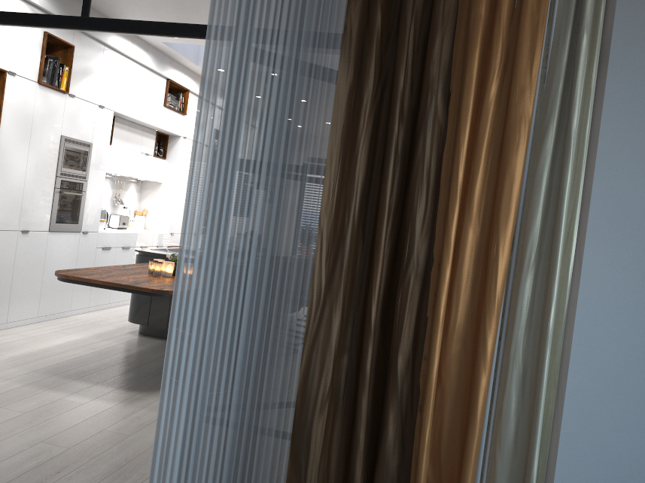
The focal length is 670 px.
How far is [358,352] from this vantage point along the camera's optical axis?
7.23ft

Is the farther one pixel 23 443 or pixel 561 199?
pixel 23 443

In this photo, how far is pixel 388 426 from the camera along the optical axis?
2183mm

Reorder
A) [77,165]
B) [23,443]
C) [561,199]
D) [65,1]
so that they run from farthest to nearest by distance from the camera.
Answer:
1. [77,165]
2. [23,443]
3. [65,1]
4. [561,199]

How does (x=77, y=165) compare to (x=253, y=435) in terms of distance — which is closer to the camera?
(x=253, y=435)

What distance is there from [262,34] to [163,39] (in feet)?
19.9

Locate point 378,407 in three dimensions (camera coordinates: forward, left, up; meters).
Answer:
(2.22, -0.19, -0.55)

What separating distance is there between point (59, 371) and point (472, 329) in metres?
4.00

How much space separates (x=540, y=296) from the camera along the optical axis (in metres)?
2.14

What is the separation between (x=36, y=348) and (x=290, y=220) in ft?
14.1

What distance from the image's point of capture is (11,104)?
5992 millimetres

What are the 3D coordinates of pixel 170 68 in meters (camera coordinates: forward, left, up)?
(8.92, 2.06, 2.34)

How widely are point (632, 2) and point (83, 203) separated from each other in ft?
20.9

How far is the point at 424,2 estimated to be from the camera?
7.25 ft

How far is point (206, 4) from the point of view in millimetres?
2672

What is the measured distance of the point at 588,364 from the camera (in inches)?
86.3

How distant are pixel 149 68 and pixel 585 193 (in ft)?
23.5

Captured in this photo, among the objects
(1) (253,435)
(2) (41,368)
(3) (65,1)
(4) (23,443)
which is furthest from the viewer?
(2) (41,368)

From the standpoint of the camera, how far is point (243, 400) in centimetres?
237

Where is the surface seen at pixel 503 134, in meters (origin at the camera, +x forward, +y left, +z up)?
(2.15, -0.58, 0.35)

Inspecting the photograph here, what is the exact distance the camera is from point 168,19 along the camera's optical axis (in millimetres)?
2704

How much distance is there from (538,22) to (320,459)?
5.12ft
